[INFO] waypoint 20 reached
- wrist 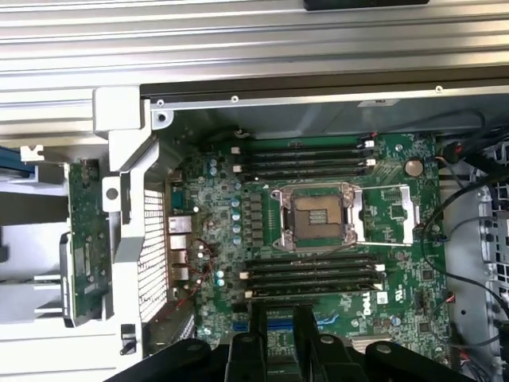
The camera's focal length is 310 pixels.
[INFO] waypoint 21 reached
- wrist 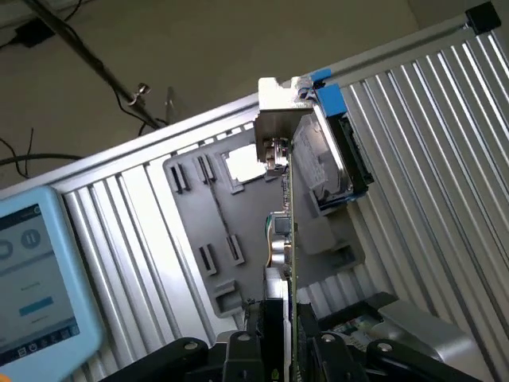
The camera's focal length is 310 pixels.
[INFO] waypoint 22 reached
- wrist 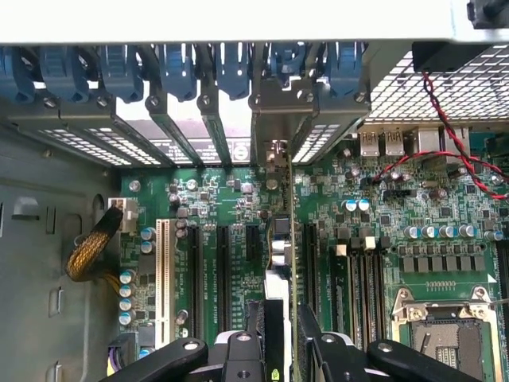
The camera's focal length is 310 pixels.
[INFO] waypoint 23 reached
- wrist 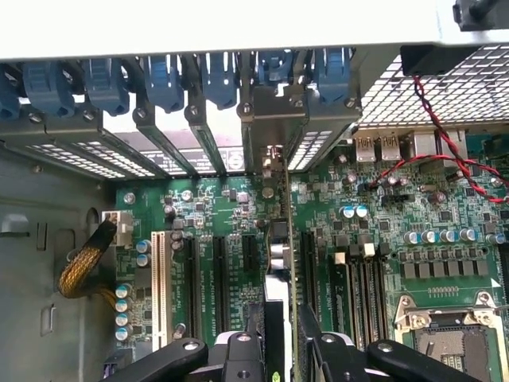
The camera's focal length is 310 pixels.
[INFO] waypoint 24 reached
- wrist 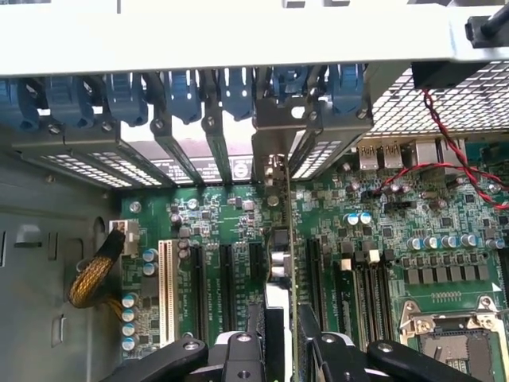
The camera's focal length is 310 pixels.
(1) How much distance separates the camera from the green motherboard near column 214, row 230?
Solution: 8.9 inches
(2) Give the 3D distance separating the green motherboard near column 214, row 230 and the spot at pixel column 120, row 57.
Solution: 6.2 inches
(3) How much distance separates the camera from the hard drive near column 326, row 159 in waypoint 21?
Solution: 11.5 inches
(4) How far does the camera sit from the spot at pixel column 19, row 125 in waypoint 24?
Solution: 4.5 inches
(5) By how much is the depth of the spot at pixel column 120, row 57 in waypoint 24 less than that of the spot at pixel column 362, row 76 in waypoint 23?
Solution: 1.9 inches
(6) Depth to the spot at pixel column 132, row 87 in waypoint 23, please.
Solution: 4.7 inches
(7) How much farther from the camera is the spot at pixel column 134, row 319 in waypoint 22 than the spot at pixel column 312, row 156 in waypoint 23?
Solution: 1.4 inches
